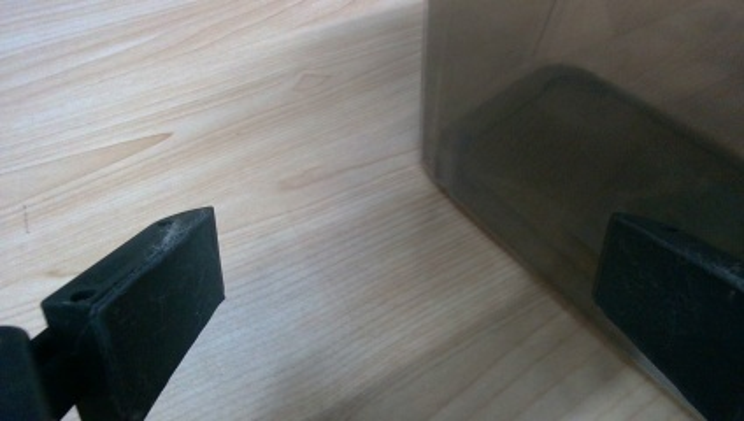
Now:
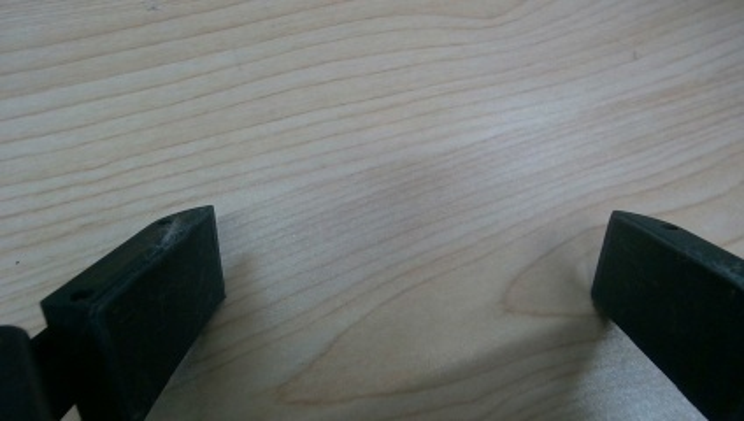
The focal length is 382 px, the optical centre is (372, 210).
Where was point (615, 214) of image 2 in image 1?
on the gripper
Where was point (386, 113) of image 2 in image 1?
out of view
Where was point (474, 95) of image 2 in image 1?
out of view
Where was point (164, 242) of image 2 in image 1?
on the gripper
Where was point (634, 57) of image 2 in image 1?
out of view
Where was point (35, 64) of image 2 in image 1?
out of view
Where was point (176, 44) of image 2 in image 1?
out of view
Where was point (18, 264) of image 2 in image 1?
out of view
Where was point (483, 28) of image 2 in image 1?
out of view
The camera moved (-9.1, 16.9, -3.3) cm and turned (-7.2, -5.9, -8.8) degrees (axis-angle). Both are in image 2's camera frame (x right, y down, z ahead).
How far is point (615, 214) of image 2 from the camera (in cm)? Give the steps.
Same point in image 1: it moves with the camera, so can't triangulate
Estimated depth ≈ 7.7 cm
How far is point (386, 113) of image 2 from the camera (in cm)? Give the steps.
Same point in image 1: out of view, so can't triangulate
Estimated depth ≈ 12.1 cm
